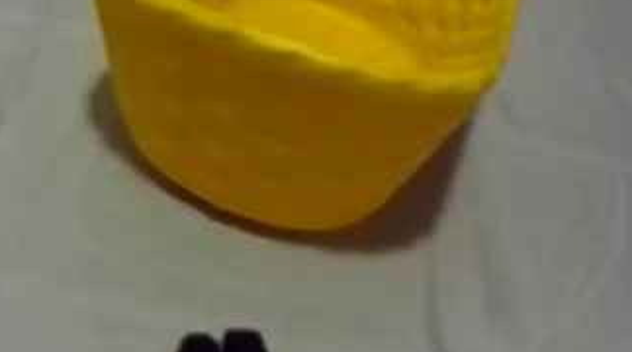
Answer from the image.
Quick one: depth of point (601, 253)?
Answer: 39 cm
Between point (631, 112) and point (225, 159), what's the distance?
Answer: 31 cm
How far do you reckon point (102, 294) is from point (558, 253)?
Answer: 23 cm
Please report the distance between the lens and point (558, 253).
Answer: 38 cm
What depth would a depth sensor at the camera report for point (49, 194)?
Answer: 33 cm
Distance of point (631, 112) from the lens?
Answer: 49 cm
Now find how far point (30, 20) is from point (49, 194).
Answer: 14 cm
